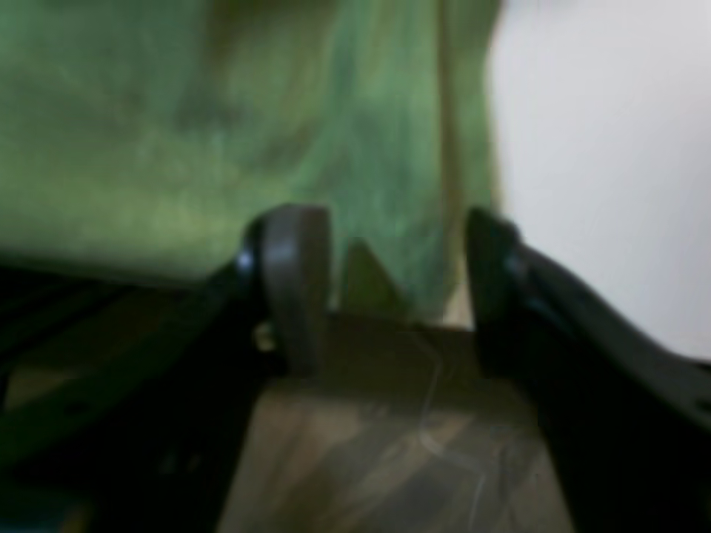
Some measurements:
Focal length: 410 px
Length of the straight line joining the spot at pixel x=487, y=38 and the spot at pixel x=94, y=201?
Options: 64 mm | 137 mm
137 mm
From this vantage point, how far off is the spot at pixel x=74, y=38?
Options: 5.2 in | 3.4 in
5.2 in
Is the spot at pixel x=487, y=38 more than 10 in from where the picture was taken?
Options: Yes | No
No
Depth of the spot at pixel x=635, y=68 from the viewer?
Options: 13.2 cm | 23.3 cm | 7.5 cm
13.2 cm
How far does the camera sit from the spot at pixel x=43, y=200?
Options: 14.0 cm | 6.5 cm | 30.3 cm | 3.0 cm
14.0 cm
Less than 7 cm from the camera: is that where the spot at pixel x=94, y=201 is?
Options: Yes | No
No
